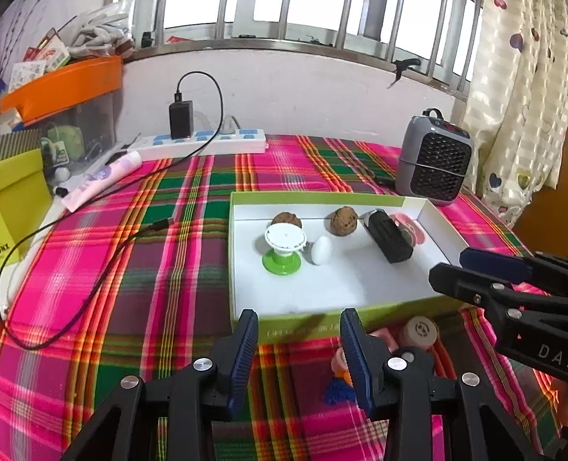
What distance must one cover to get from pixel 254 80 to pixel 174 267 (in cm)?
46.8

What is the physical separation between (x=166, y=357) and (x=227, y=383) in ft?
0.344

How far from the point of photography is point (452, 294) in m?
0.117

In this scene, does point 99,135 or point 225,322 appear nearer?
point 225,322

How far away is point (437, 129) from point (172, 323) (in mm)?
368

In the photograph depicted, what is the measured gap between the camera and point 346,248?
24.3 centimetres

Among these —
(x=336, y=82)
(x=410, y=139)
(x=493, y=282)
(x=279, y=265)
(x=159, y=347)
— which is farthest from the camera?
(x=336, y=82)

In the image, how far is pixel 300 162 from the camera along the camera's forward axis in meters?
0.407

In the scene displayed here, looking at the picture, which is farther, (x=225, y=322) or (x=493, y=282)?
(x=225, y=322)

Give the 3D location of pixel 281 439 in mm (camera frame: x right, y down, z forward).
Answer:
(-4, 120, 108)

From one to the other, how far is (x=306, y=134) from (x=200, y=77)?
0.292m

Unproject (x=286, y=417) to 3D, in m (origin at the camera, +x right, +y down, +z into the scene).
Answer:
(0.000, 0.111, 0.120)

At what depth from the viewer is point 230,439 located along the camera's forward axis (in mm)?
106

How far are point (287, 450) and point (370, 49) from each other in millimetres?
784

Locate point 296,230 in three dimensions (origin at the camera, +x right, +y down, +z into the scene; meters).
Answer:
(0.010, 0.000, 0.208)

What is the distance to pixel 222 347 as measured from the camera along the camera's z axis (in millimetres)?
84

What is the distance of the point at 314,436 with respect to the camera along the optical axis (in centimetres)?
11.1

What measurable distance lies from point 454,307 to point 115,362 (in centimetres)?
27.6

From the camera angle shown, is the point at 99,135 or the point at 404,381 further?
the point at 99,135

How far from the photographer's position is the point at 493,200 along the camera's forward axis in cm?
61.6

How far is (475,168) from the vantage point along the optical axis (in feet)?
2.004

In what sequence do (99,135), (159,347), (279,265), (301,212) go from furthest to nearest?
(99,135) > (301,212) > (279,265) > (159,347)

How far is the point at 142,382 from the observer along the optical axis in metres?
0.062
